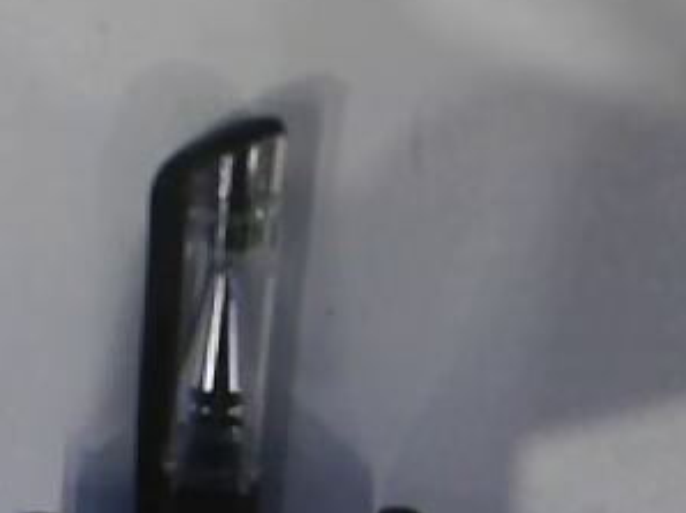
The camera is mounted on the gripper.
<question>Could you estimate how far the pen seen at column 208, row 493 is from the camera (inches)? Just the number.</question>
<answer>4.5</answer>
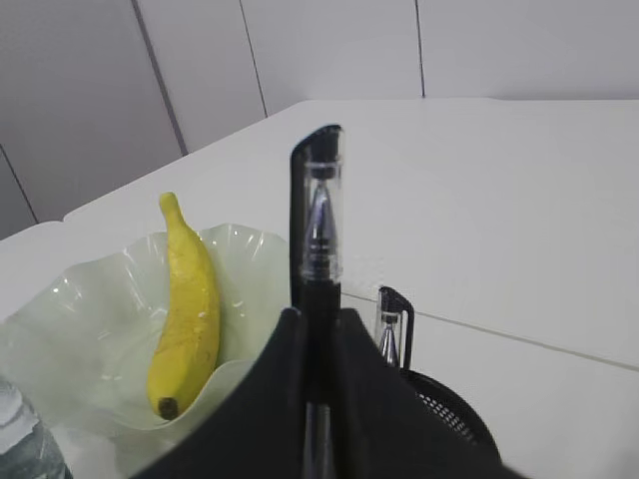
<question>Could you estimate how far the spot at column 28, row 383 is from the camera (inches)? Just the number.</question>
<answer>12.8</answer>
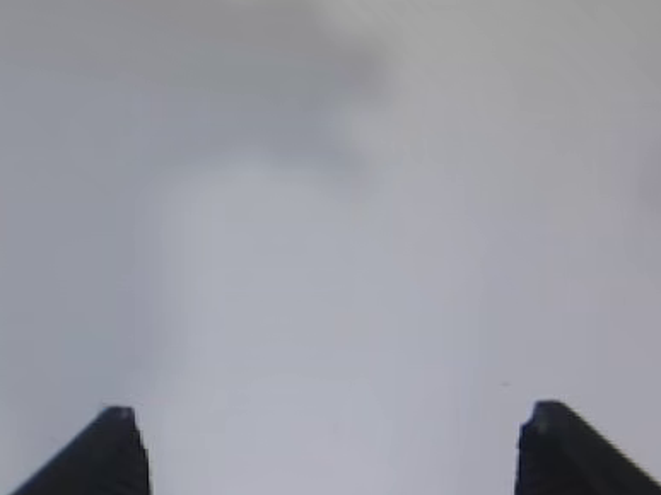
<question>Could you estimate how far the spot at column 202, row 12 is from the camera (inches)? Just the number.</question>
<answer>13.1</answer>
